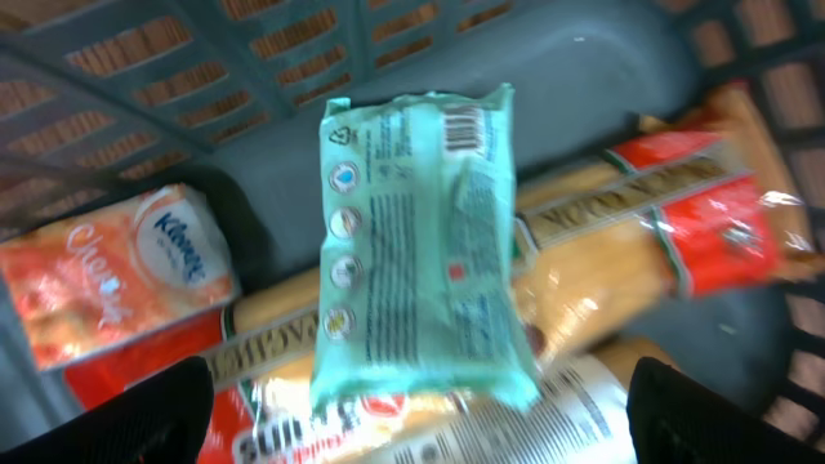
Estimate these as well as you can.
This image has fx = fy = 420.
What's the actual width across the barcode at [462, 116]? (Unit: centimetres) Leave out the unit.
1.4
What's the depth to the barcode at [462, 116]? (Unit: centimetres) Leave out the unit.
16.3
